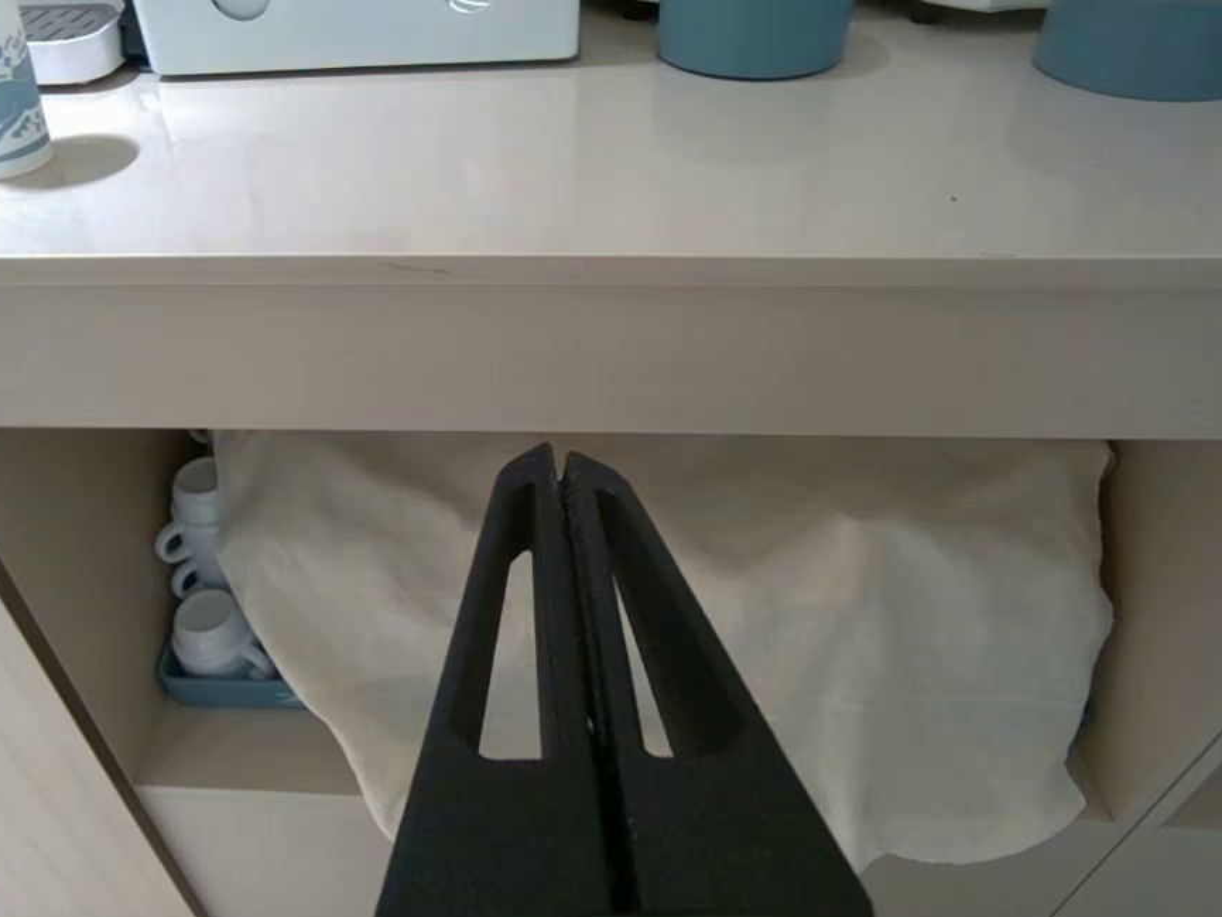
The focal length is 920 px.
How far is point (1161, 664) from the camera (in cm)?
68.6
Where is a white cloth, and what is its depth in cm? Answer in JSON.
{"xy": [890, 560], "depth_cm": 69.2}
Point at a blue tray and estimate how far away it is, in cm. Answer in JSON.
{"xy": [225, 694], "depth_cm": 83.7}
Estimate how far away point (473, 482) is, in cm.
75.7
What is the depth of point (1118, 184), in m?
0.456
